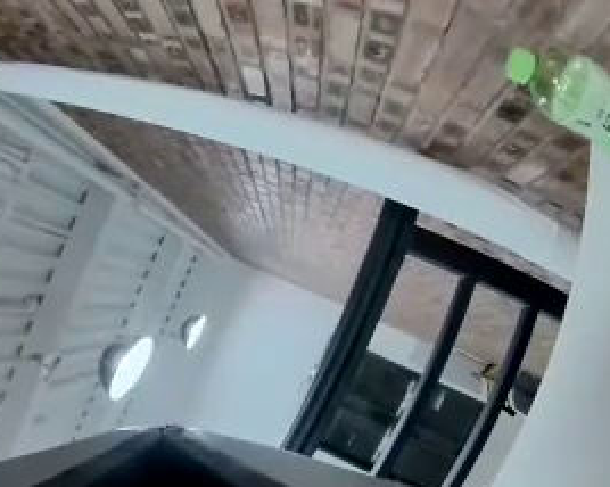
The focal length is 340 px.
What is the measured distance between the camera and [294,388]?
527.0cm

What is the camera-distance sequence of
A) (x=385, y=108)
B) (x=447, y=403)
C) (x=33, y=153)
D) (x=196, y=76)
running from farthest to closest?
(x=447, y=403)
(x=33, y=153)
(x=196, y=76)
(x=385, y=108)

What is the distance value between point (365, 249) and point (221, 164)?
36.63 inches

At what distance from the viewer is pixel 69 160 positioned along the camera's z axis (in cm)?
171.8

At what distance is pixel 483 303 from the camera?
2.044 metres

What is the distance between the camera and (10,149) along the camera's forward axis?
52.49 inches

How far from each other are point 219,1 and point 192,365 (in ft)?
18.174

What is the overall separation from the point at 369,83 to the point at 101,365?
236.3 cm

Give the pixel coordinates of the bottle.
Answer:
(599, 112)

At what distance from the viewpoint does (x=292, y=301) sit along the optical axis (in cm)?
555.2

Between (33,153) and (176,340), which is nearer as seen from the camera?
(33,153)

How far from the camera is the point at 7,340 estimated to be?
6.958 feet

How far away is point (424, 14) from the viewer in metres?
0.493

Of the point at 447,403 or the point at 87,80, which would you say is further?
the point at 447,403

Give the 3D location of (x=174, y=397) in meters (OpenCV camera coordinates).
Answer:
(-2.013, 2.582, 5.106)

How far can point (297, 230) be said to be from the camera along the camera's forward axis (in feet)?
7.369

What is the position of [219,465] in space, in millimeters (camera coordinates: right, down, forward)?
(-19, 61, 83)

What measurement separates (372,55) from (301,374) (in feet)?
17.222
